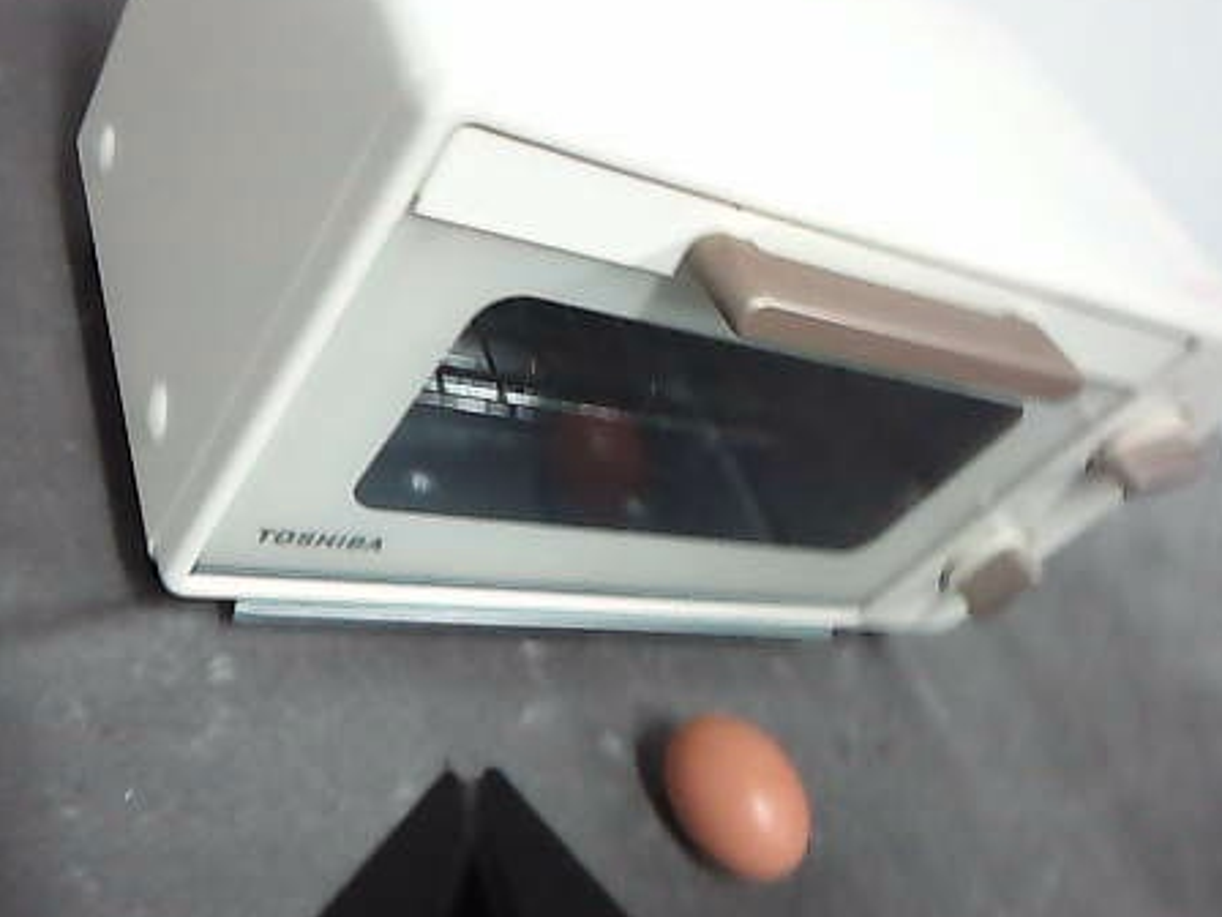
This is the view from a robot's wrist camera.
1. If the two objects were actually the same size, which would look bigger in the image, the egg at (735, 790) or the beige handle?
The beige handle.
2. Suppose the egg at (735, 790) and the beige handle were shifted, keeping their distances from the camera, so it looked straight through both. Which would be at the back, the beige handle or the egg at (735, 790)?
The egg.
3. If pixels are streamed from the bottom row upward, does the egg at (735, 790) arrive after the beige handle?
No.
